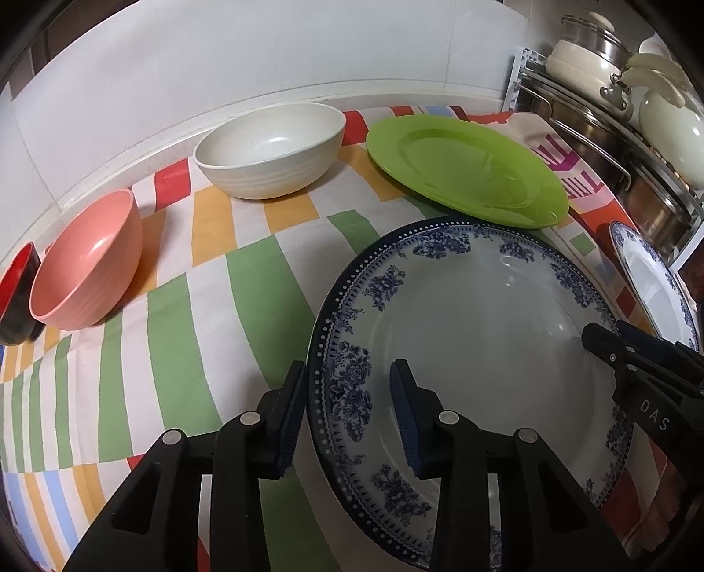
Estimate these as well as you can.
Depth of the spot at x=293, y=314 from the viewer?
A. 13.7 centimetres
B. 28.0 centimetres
A. 13.7 centimetres
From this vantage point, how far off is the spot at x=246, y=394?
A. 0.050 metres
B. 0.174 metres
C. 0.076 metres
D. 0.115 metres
D. 0.115 metres
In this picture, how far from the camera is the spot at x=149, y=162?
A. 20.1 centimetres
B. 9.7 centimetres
A. 20.1 centimetres
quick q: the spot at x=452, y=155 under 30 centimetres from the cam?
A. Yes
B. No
A. Yes
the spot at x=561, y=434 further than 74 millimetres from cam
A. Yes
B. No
A. Yes
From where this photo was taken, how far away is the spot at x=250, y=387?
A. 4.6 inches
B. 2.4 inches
A. 4.6 inches
